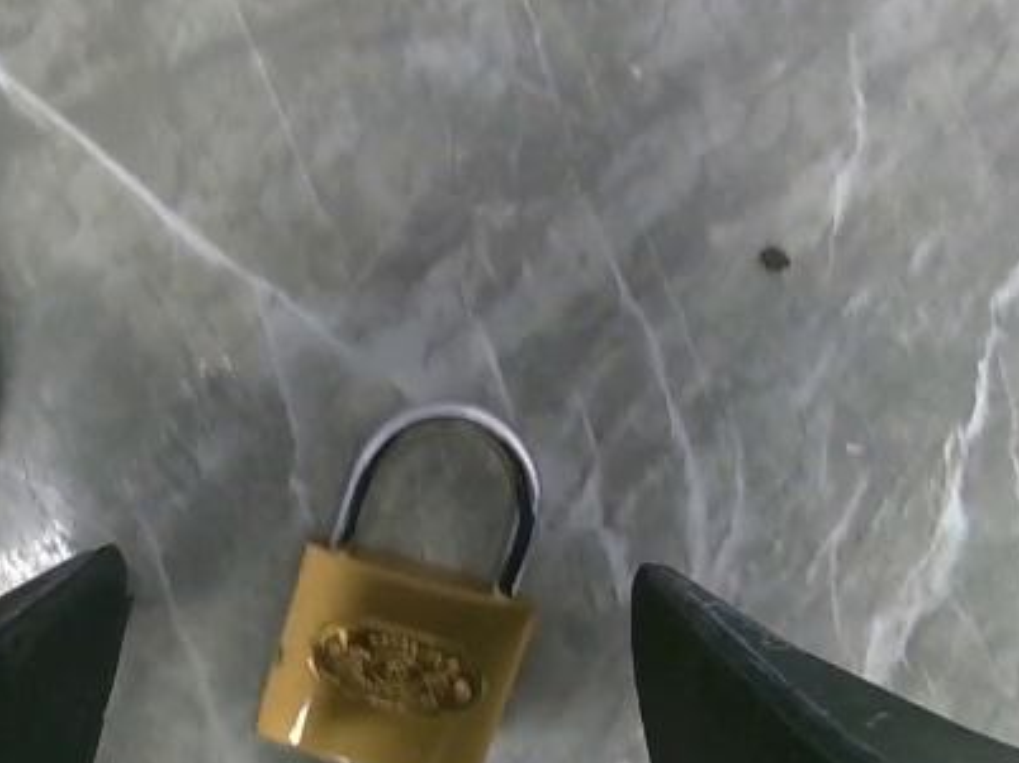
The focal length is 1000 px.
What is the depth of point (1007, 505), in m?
0.167
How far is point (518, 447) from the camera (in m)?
0.158
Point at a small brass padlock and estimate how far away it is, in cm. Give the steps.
Pixel: (401, 650)
Edge pixels: (306, 556), (530, 621)
Span in pixels = sqrt((530 - 306)**2 + (621 - 556)**2) = 233 px
Actual span ~ 3.5 cm
Distance from the camera = focal length * actual span / span in pixels = 1000 * 3.5 / 233 = 15.0 cm
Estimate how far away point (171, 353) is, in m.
0.151
